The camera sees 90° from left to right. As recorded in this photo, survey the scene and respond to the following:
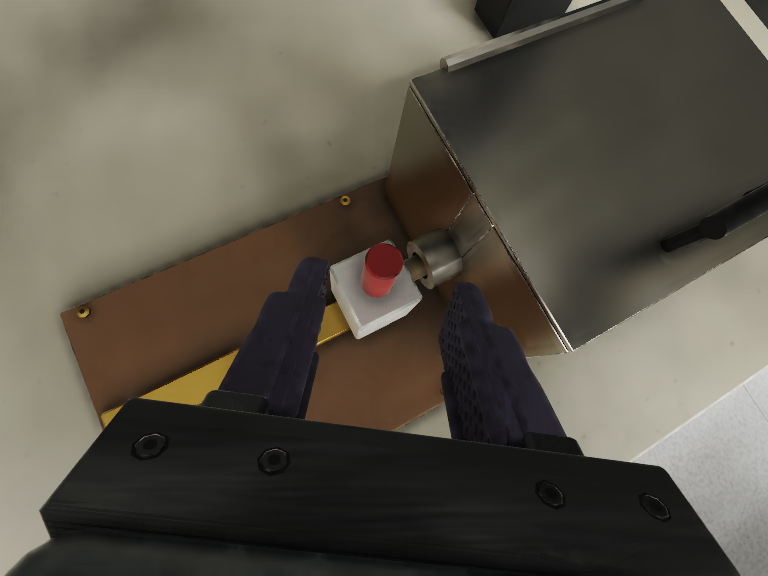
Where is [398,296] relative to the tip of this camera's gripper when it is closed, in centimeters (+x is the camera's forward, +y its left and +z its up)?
(6.2, -0.7, 0.0)

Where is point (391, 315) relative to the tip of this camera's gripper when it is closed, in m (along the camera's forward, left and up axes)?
(0.063, -0.003, -0.010)

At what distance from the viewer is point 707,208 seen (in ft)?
0.620

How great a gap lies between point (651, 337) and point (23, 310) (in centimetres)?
45.7

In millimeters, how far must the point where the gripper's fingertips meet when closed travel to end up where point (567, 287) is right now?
82

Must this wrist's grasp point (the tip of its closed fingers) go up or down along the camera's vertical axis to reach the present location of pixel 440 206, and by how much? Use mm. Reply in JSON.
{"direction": "up", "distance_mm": 51}

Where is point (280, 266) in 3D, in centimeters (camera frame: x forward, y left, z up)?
(27.5, 7.4, 1.5)

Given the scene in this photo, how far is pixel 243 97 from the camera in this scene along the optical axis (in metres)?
0.315

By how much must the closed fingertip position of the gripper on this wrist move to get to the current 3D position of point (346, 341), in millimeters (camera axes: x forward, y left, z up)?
(114, 27, -32)

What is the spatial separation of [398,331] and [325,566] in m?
0.228

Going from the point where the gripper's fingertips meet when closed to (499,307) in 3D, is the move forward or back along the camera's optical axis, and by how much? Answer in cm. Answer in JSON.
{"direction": "forward", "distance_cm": 5.4}

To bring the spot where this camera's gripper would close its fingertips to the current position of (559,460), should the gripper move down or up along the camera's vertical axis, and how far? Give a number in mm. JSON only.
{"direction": "down", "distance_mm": 25}

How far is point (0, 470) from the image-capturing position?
0.775 feet

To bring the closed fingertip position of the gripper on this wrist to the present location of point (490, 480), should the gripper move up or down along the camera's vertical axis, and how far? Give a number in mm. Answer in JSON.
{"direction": "down", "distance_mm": 25}

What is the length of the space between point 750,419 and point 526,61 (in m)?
1.632

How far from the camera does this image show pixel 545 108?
19.2cm

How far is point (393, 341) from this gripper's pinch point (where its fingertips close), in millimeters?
122

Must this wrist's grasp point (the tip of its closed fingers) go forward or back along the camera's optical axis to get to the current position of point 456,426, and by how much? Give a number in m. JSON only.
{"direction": "back", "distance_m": 0.040}

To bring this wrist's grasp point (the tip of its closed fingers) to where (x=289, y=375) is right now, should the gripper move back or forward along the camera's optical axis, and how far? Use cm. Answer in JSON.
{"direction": "back", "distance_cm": 6.6}

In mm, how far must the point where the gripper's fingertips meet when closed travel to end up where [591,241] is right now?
101
